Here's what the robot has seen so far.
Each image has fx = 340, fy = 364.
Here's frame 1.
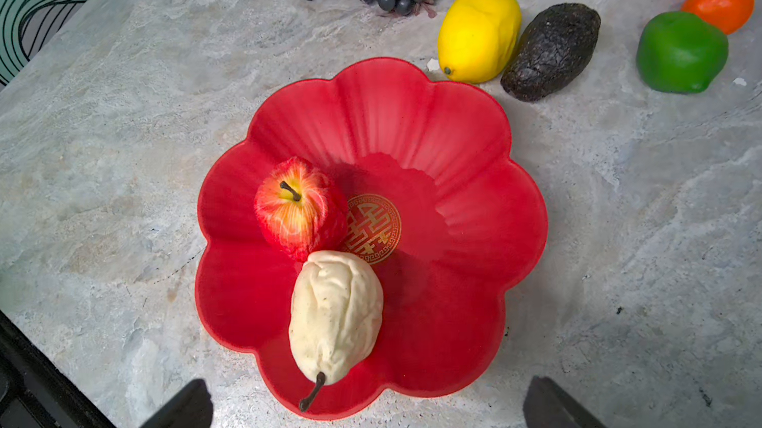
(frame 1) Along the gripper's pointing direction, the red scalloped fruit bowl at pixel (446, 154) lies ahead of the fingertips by 21.1 centimetres.
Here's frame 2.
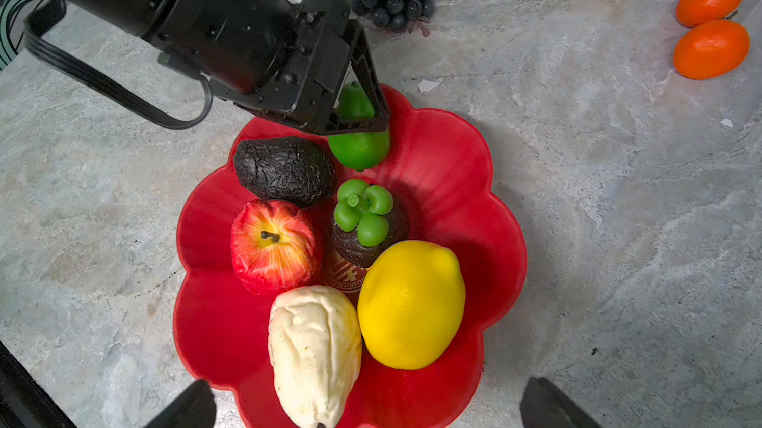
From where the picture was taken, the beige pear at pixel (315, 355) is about 19.5 centimetres away.
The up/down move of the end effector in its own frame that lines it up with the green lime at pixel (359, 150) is 0.3 centimetres up.
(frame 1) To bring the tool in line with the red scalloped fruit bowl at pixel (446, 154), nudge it right.
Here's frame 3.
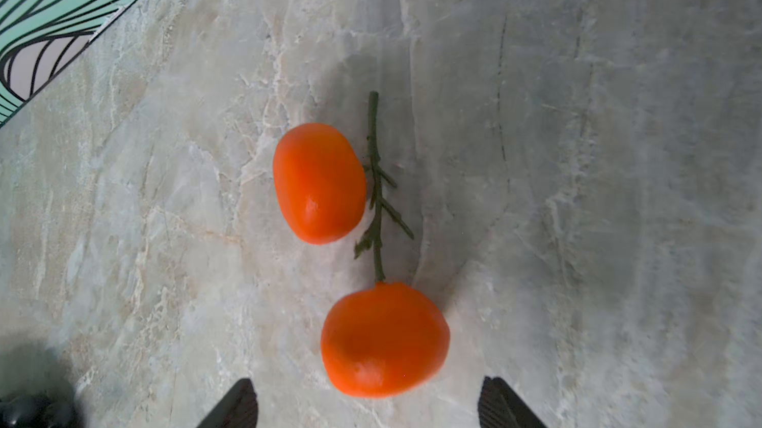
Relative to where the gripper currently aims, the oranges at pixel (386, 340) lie 0.7 centimetres right and 0.7 centimetres up.
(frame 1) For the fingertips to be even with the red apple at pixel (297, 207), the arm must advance 14.5 centimetres.
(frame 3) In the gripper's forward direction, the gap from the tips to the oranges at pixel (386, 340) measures 1.2 centimetres.
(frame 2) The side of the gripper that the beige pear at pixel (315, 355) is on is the left.
